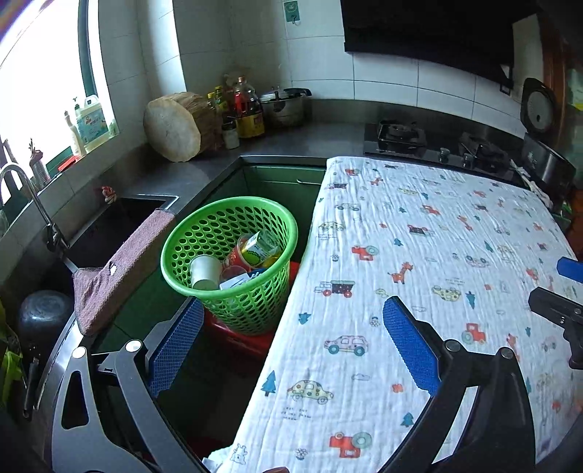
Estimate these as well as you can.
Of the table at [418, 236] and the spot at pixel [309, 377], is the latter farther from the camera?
No
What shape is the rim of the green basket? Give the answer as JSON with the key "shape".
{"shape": "round"}
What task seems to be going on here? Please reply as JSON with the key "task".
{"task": "handling or sorting items in a green basket"}
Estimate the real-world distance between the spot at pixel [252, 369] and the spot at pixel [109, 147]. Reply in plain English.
Around 107.4 centimetres.
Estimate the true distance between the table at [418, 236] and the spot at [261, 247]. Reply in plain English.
About 31.4 centimetres.
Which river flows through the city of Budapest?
The Danube flows through Budapest.
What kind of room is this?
A kitchen
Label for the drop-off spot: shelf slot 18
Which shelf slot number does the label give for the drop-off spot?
The label gives shelf slot 18.
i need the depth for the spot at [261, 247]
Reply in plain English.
Around 46.6 centimetres.
